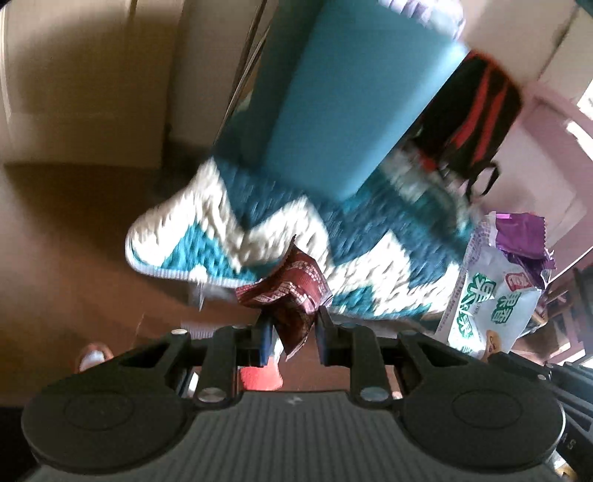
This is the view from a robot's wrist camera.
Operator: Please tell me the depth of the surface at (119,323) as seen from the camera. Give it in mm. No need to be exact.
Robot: Seen from the camera, the surface at (119,323) lies at a depth of 557 mm.
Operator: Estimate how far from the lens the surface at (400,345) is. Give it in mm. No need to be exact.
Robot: The distance between the lens and the surface at (400,345) is 85 mm.
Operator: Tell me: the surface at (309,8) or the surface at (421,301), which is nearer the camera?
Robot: Depth-wise, of the surface at (309,8) and the surface at (421,301), the nearer is the surface at (309,8).
